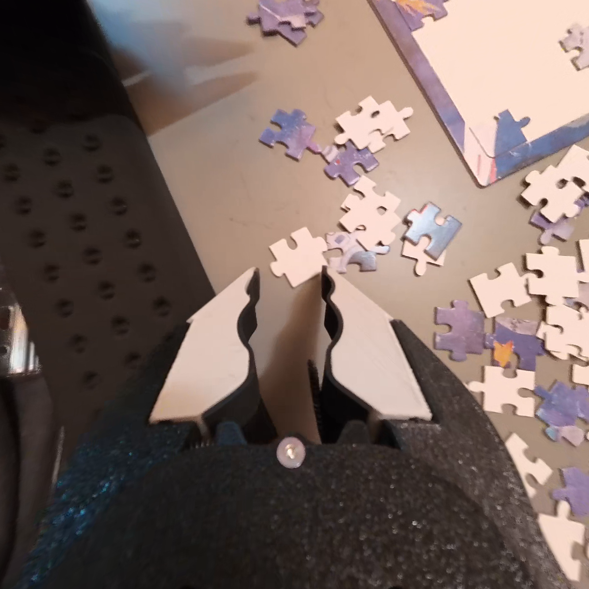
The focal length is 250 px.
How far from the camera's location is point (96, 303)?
0.448 ft

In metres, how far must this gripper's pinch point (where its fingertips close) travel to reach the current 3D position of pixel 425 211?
0.099

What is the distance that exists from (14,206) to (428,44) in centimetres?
29.0

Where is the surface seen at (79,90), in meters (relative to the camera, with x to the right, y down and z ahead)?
(-0.131, -0.124, 0.150)

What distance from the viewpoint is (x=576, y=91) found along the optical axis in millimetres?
177

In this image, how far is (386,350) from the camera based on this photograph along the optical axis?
8.0 centimetres

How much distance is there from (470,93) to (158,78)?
8.66 inches

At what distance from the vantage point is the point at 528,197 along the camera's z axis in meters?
0.167

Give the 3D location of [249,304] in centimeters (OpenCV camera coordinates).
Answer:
(-1.8, 0.4, 10.2)

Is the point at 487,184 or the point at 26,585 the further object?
the point at 487,184

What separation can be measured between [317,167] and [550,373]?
20.1 cm

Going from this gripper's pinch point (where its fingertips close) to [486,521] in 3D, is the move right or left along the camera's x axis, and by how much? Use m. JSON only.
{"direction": "right", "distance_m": 0.034}

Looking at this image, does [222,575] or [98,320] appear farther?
[98,320]

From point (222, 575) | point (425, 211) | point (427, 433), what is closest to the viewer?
point (222, 575)

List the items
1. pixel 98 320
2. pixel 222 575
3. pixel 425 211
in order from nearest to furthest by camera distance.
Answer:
pixel 222 575 < pixel 98 320 < pixel 425 211

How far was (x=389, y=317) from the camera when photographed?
0.094 metres

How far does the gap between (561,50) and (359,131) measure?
16.5 cm

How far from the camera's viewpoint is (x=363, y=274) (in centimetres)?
16.2

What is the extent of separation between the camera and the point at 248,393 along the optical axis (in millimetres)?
71

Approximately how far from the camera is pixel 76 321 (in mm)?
135

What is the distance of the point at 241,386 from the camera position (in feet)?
0.227

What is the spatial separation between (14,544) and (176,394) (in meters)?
0.200

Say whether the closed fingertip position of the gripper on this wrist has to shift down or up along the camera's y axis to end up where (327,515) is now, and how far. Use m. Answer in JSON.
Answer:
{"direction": "down", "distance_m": 0.054}

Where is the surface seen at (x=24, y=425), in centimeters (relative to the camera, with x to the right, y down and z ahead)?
(-17.1, 8.3, 15.7)

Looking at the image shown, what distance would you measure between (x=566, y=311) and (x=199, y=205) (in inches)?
9.76

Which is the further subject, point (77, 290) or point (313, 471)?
point (77, 290)

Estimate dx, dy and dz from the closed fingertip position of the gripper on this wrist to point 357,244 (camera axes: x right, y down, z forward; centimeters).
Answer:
(4.2, -1.8, 1.1)
